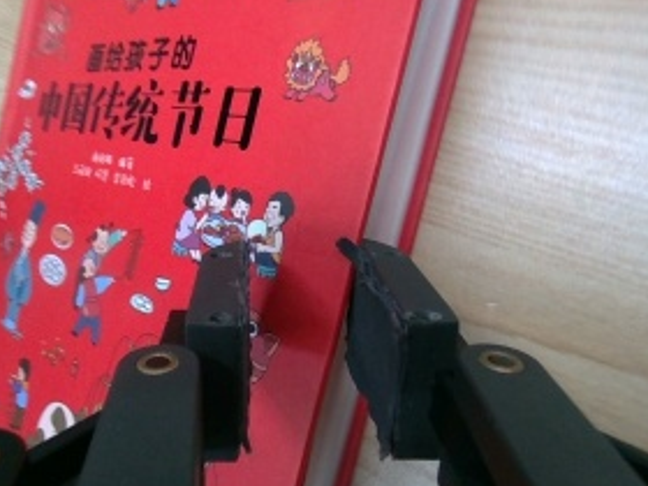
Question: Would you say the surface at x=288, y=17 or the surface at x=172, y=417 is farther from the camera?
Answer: surface at x=288, y=17

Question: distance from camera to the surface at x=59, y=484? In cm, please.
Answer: 5.8

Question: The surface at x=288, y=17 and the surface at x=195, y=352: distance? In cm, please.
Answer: 8.9

